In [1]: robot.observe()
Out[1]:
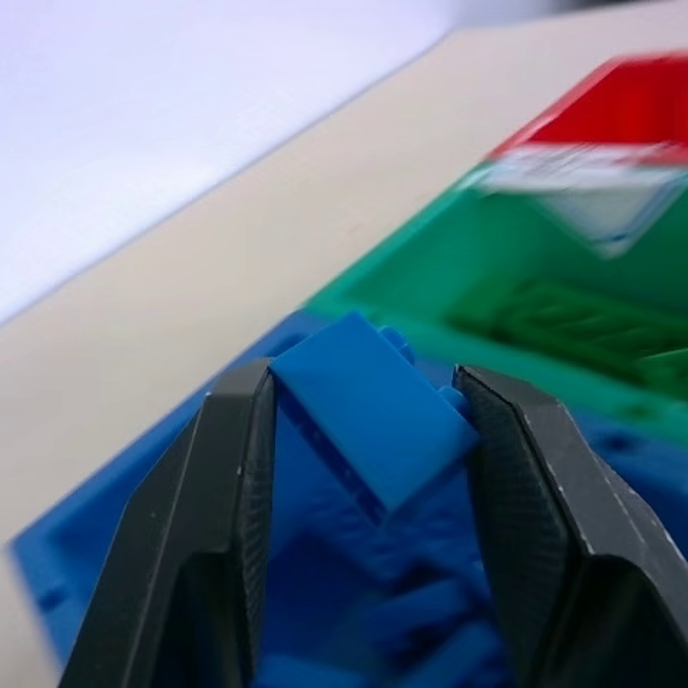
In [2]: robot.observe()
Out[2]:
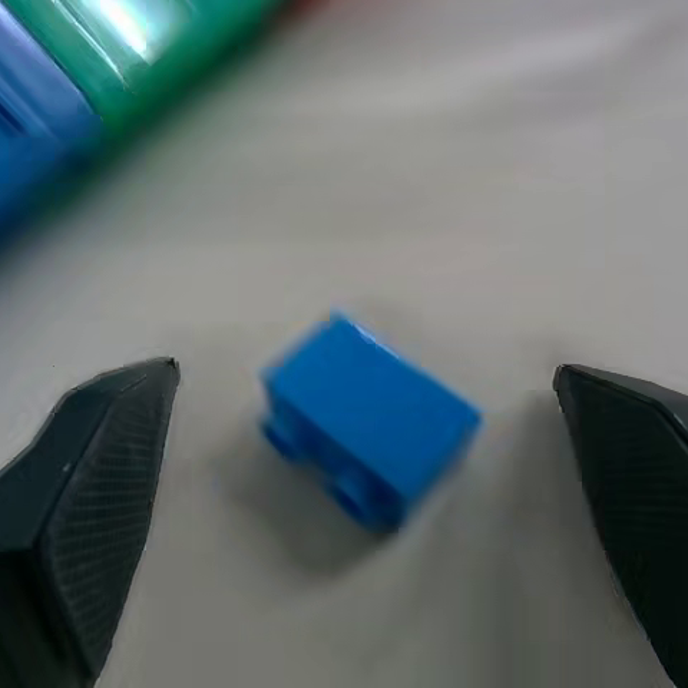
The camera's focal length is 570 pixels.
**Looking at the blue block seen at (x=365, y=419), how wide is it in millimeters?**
Around 35 mm.

